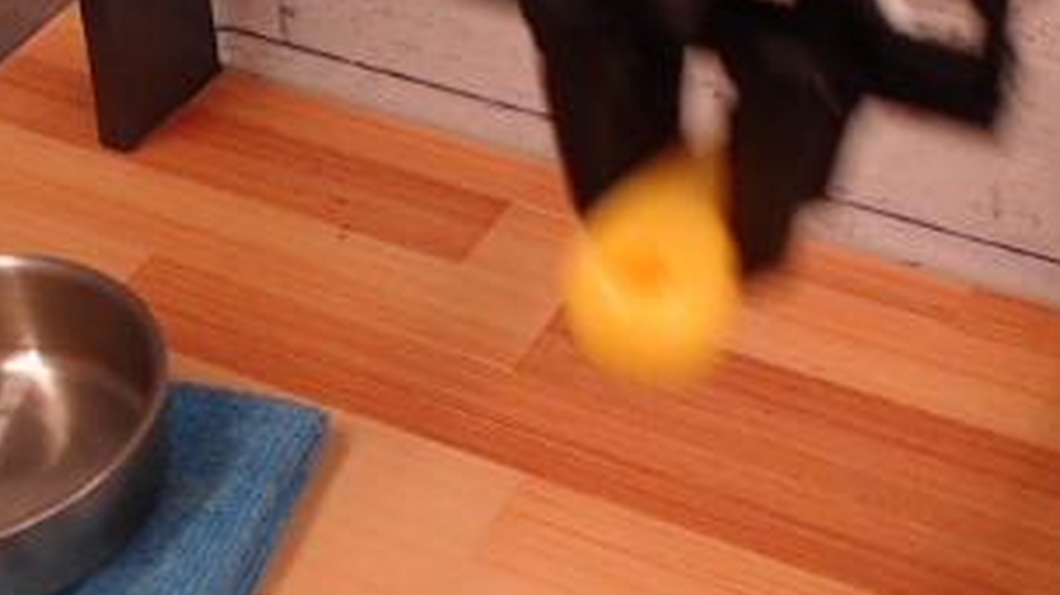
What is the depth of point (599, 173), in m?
0.369
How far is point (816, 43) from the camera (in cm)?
33.1
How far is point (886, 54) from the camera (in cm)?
33.5
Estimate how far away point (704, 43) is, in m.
0.349
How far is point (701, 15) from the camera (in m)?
0.345
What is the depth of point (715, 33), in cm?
34.6
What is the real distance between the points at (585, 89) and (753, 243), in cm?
3.9
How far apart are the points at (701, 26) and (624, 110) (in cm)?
2.2
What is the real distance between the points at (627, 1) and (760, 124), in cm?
3.0
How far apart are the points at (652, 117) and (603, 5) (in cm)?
3.3
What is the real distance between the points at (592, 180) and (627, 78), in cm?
2.1
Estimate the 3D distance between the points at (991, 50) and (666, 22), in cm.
5.5
